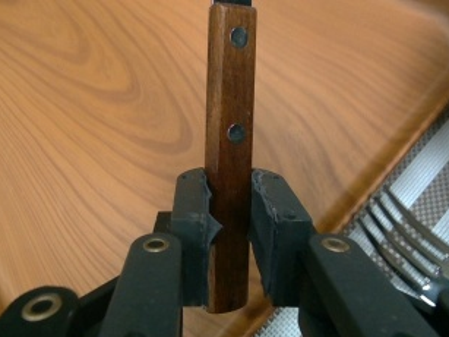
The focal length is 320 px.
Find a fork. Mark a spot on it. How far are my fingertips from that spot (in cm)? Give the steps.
Where the fingertips would meet: pixel (226, 194), depth: about 11.2 cm
Fork: pixel (411, 258), depth: about 12.9 cm
Forward = object depth - fingertip depth = 12.9 - 11.2 = 1.7 cm
Right of the fingertips: about 7.7 cm
Down from the fingertips: about 2.7 cm
Straight-line distance = sqrt(forward^2 + right^2 + down^2) = sqrt(1.7^2 + 7.7^2 + 2.7^2) = 8.3 cm
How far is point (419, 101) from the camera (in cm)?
14.8
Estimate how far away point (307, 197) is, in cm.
14.2
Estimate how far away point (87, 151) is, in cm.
17.3
